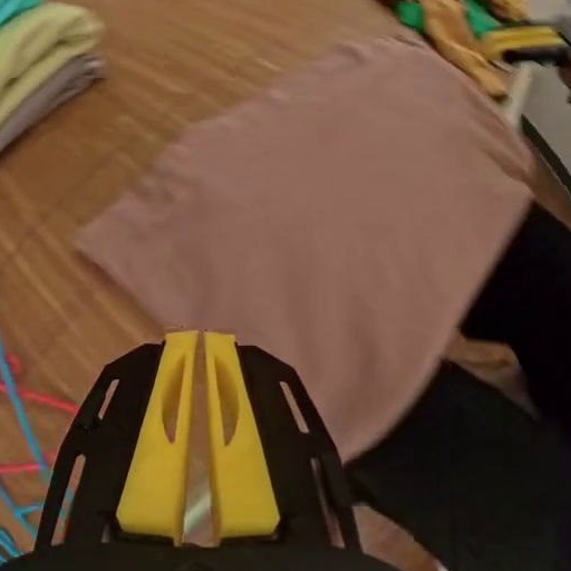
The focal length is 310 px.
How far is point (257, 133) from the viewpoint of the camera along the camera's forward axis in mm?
264

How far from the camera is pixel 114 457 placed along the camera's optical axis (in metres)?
0.060

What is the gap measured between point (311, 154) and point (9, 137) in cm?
28.7

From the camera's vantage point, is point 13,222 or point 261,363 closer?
point 261,363

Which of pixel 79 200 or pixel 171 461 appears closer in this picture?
pixel 171 461

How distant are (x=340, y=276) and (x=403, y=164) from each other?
0.135 metres

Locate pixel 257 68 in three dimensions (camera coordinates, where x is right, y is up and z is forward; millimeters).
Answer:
(-17, 230, 296)

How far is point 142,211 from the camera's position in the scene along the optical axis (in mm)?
226

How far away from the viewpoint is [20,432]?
0.164m

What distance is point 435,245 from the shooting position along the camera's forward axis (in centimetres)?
26.6

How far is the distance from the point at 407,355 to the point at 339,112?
228mm

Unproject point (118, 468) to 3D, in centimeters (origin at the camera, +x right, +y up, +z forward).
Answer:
(-3.8, -4.3, 5.8)

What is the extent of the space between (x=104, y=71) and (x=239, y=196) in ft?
0.747

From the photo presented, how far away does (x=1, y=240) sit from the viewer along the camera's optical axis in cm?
20.0

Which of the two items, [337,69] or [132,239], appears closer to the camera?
[132,239]

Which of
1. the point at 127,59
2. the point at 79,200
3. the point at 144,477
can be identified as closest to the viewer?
the point at 144,477

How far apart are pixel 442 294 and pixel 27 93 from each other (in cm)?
41.2

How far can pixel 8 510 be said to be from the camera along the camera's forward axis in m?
0.140

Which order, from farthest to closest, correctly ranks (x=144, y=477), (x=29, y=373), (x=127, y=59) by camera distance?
(x=127, y=59) > (x=29, y=373) > (x=144, y=477)

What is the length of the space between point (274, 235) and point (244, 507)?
0.199 m

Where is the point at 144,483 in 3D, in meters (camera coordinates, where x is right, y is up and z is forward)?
(-0.030, -0.045, 0.057)

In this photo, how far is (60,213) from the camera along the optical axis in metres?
0.216

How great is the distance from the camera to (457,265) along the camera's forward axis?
0.872ft
